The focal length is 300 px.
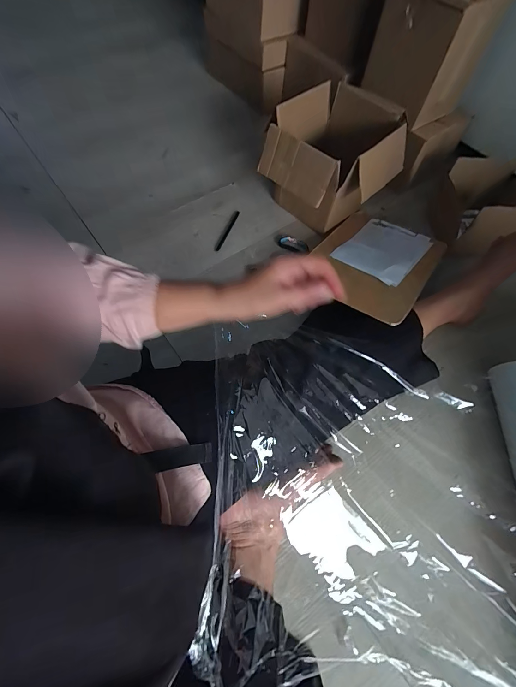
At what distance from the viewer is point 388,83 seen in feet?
2.263

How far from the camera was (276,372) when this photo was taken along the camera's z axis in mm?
430

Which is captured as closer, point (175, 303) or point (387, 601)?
point (175, 303)

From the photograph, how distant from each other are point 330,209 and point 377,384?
1.364ft

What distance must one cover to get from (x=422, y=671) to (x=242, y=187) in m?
0.984

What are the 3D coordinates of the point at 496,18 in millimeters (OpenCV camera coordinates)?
(507, -691, 635)

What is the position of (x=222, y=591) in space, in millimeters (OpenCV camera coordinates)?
(-40, 285, 343)

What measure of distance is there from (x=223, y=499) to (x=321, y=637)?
0.791ft

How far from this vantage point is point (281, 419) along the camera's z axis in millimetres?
416

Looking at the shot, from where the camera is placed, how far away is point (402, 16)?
2.025 ft

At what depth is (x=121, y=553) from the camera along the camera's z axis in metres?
0.172

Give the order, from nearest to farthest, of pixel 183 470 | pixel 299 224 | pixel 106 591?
1. pixel 106 591
2. pixel 183 470
3. pixel 299 224

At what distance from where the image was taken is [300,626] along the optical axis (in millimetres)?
404

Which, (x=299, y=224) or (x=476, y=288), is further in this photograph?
(x=299, y=224)

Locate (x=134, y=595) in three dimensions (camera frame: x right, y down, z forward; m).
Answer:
(-0.073, 0.149, 0.177)

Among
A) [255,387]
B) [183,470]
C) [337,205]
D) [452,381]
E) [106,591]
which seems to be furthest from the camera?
[337,205]

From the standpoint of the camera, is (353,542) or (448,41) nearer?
(353,542)

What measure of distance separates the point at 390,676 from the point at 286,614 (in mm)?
148

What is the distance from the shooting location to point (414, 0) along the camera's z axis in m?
0.593

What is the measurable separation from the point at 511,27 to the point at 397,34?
0.273m

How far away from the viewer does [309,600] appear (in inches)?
16.35

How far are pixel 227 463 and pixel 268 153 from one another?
0.606 metres

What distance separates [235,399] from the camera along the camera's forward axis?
40.3 cm
